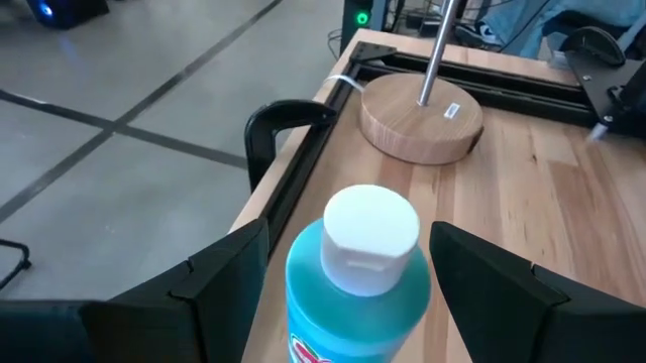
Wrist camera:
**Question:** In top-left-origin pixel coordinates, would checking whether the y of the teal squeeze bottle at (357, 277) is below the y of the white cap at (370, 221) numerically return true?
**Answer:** no

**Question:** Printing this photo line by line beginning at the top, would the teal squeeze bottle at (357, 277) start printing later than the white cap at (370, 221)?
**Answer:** yes

